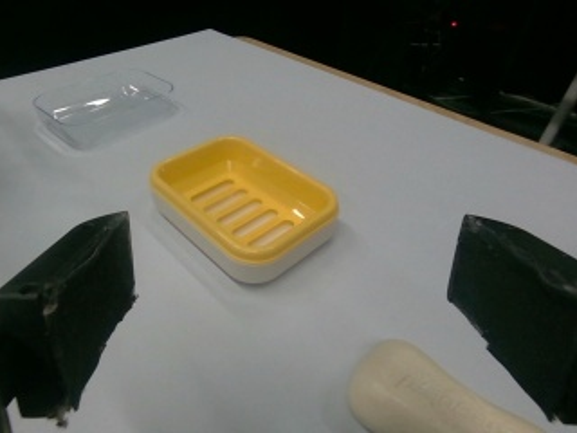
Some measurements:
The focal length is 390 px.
Query: camera to the surface at x=294, y=322 longer than camera to the surface at x=550, y=311?
A) Yes
B) No
Result: A) Yes
Query: I need the actual distance from the surface at x=550, y=311 to the surface at x=226, y=383, not the on-screen one.
A) 29.0cm
B) 17.9cm
Result: B) 17.9cm
Query: How far off is the surface at x=128, y=132 from whoever took this picture?
A) 233.0cm
B) 129.5cm
C) 40.0cm
D) 72.0cm
Result: C) 40.0cm
Query: From the viewpoint of this shot, is the surface at x=383, y=347 under 10cm away?
A) Yes
B) No
Result: B) No
Query: Which is further off, the surface at x=384, y=110 or the surface at x=296, y=406?
A) the surface at x=384, y=110
B) the surface at x=296, y=406
Result: A) the surface at x=384, y=110
Query: How much distance lies between the surface at x=296, y=406 and the surface at x=384, y=110, point to point?
A) 36.4cm
B) 68.8cm
Result: A) 36.4cm
